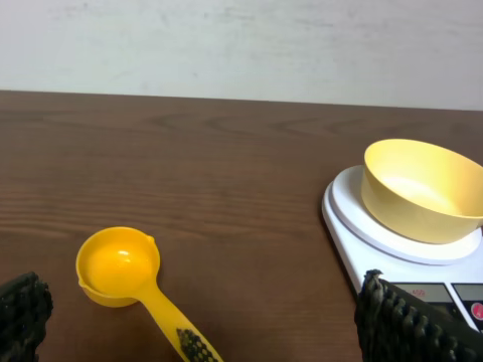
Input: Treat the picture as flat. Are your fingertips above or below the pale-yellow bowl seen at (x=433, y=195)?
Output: below
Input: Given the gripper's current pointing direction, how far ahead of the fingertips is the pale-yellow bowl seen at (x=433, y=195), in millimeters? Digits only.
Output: 227
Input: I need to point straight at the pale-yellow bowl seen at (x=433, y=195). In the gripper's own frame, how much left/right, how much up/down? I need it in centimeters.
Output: 23.7 to the right / 9.0 down
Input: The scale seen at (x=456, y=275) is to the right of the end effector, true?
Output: yes
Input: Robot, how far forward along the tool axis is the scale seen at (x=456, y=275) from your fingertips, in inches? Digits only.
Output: 5.8
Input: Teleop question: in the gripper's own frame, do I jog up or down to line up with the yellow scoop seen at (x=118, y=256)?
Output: down
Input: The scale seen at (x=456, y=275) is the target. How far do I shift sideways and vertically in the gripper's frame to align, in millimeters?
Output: 218 to the right / 125 down
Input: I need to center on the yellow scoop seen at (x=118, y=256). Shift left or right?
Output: left
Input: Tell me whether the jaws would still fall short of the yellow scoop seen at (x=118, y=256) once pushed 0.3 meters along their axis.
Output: no
